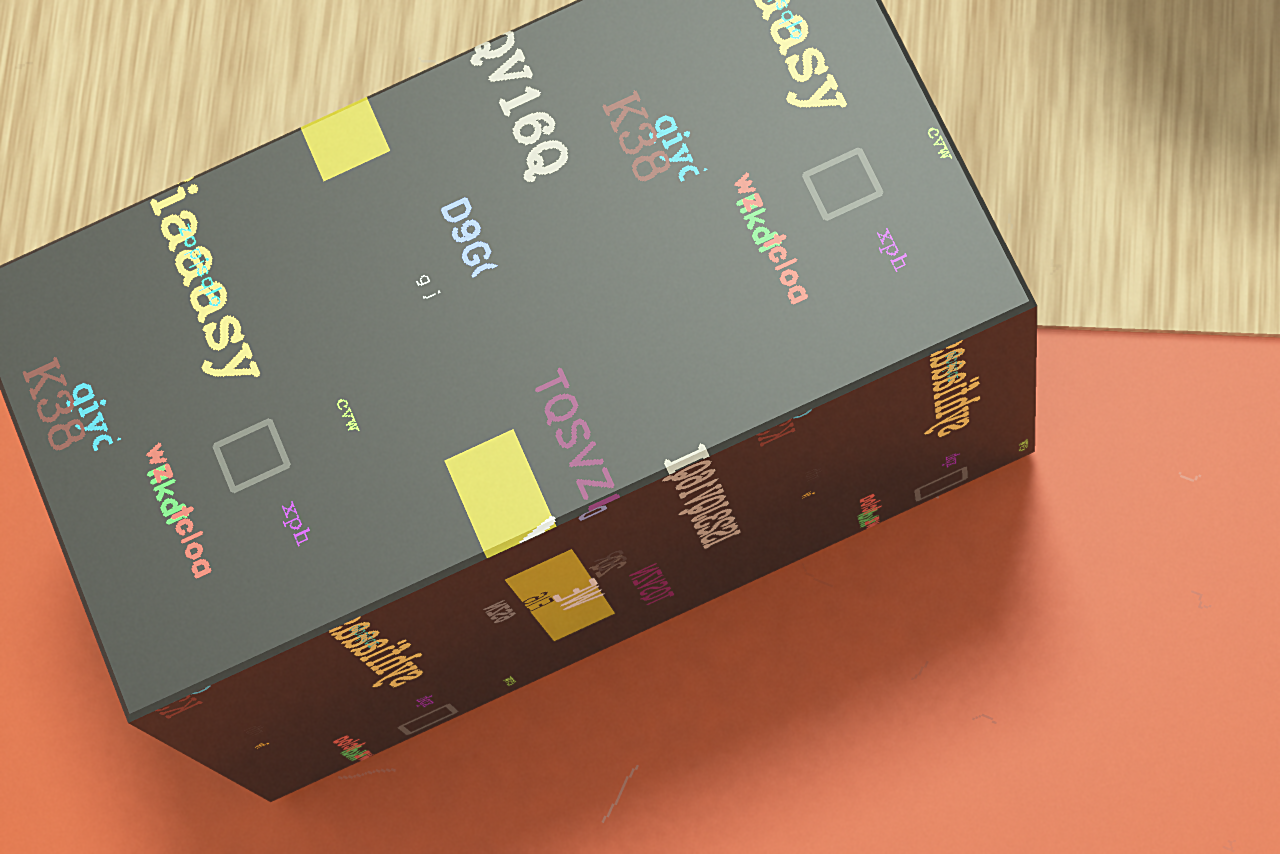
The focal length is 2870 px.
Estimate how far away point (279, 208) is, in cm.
38.6
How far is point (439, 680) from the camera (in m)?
0.417
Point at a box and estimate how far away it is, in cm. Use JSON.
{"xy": [509, 369], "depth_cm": 37.6}
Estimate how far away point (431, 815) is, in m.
0.440
